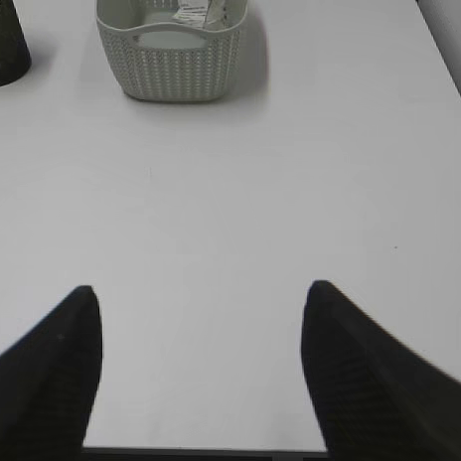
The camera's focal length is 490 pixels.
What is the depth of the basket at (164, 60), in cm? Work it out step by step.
Real span ≈ 13.0 cm
Edges: (105, 51), (240, 51)
Span in pixels = 240 - 105 = 135 px
Distance = focal length * real span / span in pixels = 490 * 13.0 / 135 = 47.2 cm
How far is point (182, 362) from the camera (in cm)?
34.1
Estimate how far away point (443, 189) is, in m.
0.44
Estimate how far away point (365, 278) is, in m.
0.38
